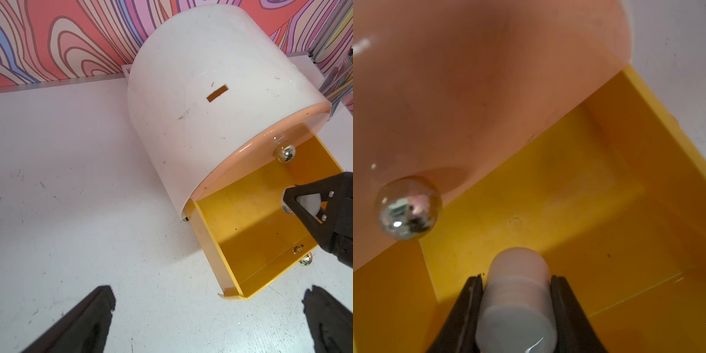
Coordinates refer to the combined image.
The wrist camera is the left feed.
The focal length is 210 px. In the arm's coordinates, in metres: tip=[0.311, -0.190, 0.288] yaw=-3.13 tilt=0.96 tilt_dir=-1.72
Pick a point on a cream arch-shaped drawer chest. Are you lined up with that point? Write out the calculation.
Cream arch-shaped drawer chest: at (199, 80)
Where the gripper would land if lowered vertically: (169, 295)
Error right in the image ~ -0.001 m
Error up in the image ~ 0.180 m
Image right, in the arm's axes = (cos(yaw), sin(yaw)) = (cos(-3.13), sin(-3.13)) = (-1.000, -0.012)
Image up, in the arm's axes = (-sin(yaw), cos(yaw)) = (0.012, -1.000)
Move = error right * image right + error up * image up = -0.001 * (-1.000, -0.012) + 0.180 * (0.012, -1.000) = (0.003, -0.180) m
New position = tip + move = (0.311, -0.190) + (0.003, -0.180) = (0.314, -0.370) m
Distance to move = sqrt(0.003**2 + (-0.180)**2) = 0.180 m
Lined up (within 0.02 m)? 0.180 >= 0.02, so no
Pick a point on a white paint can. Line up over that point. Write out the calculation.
White paint can: at (307, 204)
Where the gripper would land if lowered vertically: (169, 295)
Error right in the image ~ 0.133 m
Error up in the image ~ 0.085 m
Image right, in the arm's axes = (cos(yaw), sin(yaw)) = (cos(-3.13), sin(-3.13)) = (-1.000, -0.012)
Image up, in the arm's axes = (-sin(yaw), cos(yaw)) = (0.012, -1.000)
Move = error right * image right + error up * image up = 0.133 * (-1.000, -0.012) + 0.085 * (0.012, -1.000) = (-0.132, -0.087) m
New position = tip + move = (0.311, -0.190) + (-0.132, -0.087) = (0.179, -0.277) m
Distance to move = sqrt((-0.132)**2 + (-0.087)**2) = 0.158 m
Lined up before moving (within 0.02 m)? 0.158 >= 0.02, so no
